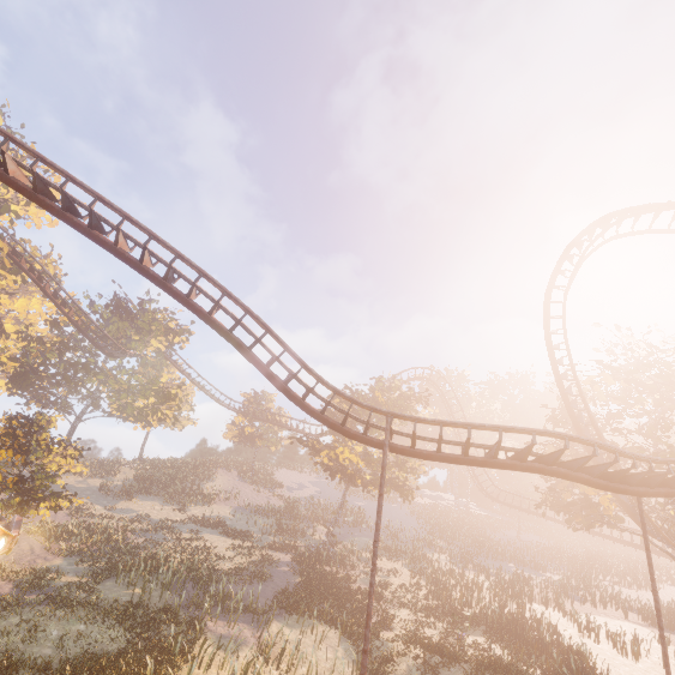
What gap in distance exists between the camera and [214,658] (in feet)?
46.6

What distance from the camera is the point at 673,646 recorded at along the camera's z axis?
79.5 feet

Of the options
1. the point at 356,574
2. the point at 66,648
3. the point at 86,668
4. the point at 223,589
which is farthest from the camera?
the point at 356,574

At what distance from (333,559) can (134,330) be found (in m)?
27.6

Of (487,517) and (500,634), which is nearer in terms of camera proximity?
(500,634)

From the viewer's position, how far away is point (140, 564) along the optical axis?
71.1 feet

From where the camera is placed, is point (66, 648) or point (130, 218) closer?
point (130, 218)

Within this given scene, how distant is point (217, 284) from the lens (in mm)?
12653

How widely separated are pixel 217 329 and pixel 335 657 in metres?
16.0

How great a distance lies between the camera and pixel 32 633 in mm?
13618

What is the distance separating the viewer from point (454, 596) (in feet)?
90.0

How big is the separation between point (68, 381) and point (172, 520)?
14841mm

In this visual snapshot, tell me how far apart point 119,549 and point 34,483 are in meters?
8.83

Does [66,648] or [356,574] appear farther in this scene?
[356,574]

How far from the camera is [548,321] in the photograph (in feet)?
72.2

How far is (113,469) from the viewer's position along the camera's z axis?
45.0 metres

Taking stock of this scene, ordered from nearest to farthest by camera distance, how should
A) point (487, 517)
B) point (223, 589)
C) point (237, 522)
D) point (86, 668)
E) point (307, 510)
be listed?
point (86, 668), point (223, 589), point (237, 522), point (307, 510), point (487, 517)

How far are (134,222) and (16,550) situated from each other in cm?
2142

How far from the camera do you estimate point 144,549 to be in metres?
25.1

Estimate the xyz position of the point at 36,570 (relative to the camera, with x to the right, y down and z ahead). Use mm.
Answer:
(-15203, 11824, 19203)

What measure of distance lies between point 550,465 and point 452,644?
47.5 feet

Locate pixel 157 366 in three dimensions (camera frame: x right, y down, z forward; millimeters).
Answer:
(-24325, 4086, 52047)

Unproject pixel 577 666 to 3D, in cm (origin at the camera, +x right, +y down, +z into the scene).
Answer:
(1197, 1645, 1860)
